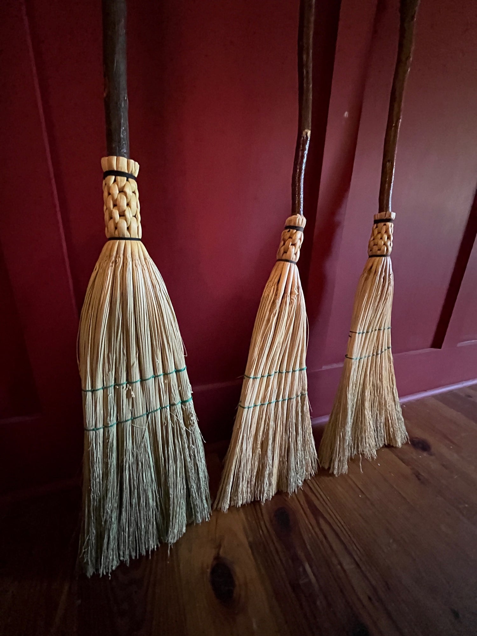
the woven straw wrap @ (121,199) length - 122 millimetres.
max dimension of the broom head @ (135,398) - 671 millimetres.
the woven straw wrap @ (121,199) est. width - 53 millimetres.
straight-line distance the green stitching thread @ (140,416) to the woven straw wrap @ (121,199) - 355 millimetres.
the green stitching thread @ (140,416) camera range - 589 millimetres.
